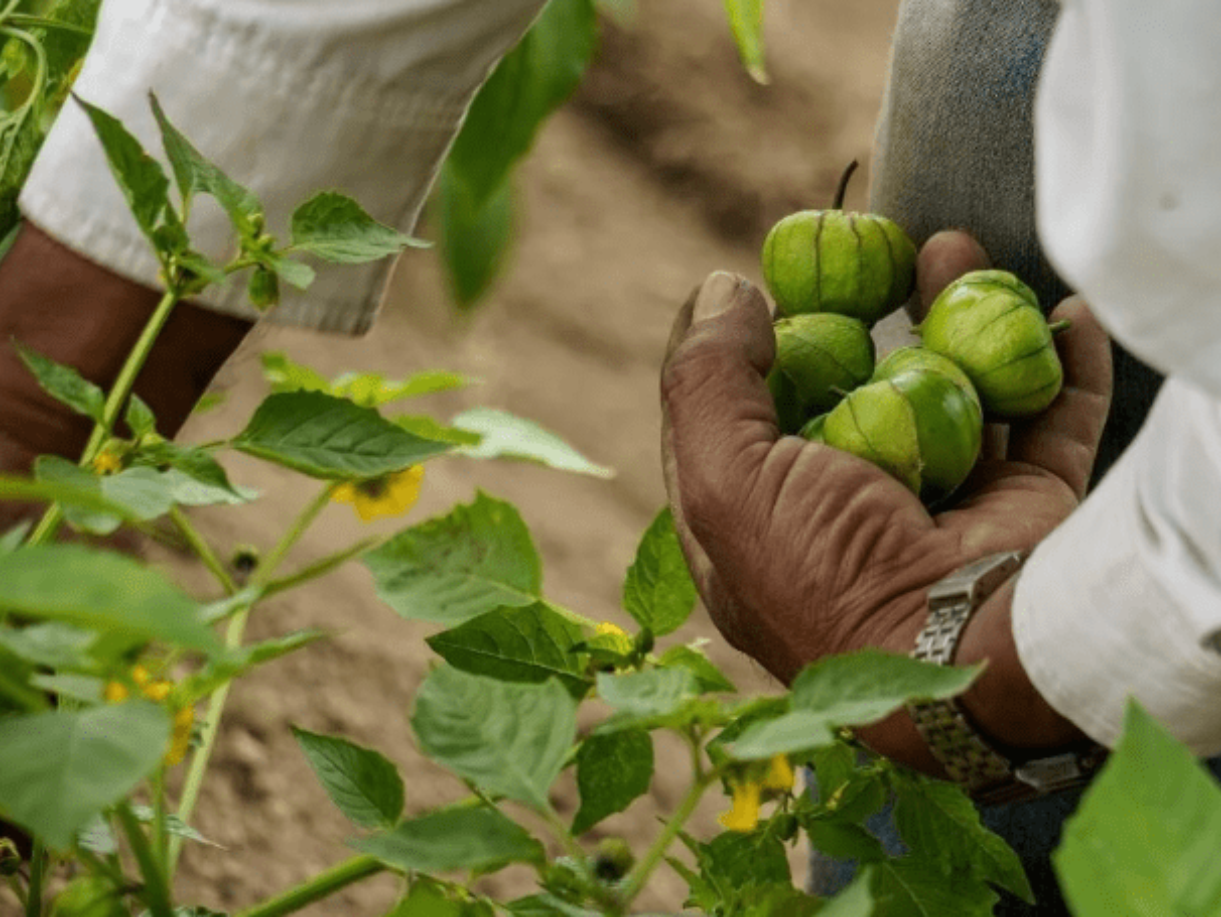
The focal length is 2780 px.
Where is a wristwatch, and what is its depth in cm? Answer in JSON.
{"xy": [952, 718], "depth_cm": 81.7}
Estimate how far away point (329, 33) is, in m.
0.89
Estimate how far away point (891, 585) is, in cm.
85.1
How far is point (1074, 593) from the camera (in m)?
0.77
